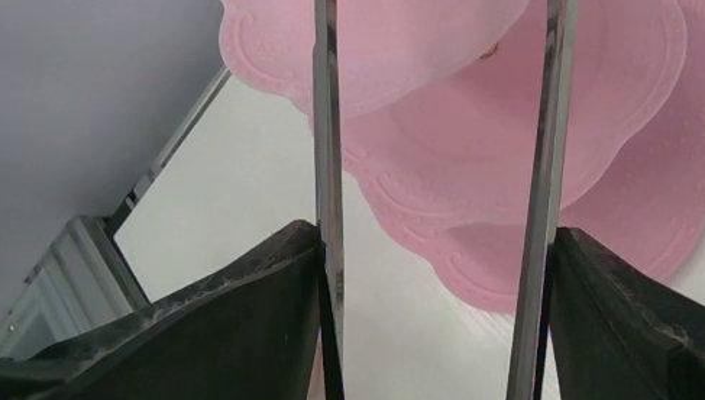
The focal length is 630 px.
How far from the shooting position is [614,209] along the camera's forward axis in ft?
1.165

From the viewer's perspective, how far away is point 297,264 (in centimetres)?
12.4

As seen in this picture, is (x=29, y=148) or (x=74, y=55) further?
(x=29, y=148)

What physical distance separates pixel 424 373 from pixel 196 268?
235 mm

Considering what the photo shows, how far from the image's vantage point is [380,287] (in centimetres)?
45.0

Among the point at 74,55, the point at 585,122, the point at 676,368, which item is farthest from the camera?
the point at 74,55

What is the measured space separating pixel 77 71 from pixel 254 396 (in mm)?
524

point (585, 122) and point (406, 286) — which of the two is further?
point (406, 286)

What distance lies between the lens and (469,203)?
286 mm

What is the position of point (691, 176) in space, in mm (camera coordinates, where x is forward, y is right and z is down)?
(330, 192, -13)

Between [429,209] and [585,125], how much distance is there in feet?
0.270

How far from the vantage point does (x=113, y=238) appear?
634 millimetres

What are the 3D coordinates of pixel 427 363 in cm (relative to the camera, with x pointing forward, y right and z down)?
(41.9, 5.1, 10.8)

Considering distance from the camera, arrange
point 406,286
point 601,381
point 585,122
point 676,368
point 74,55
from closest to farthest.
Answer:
point 676,368
point 601,381
point 585,122
point 406,286
point 74,55

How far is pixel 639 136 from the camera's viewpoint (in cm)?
35.3

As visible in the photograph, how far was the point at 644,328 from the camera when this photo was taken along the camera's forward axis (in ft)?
0.258

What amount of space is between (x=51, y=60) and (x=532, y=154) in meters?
0.426

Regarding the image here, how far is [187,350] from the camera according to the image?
82 millimetres

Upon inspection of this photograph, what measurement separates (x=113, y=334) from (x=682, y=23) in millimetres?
253

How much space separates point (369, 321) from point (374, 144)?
0.545 feet

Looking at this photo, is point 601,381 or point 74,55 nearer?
point 601,381

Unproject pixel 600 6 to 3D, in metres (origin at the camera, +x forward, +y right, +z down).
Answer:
(0.280, 0.119, -0.092)

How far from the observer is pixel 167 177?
0.603m
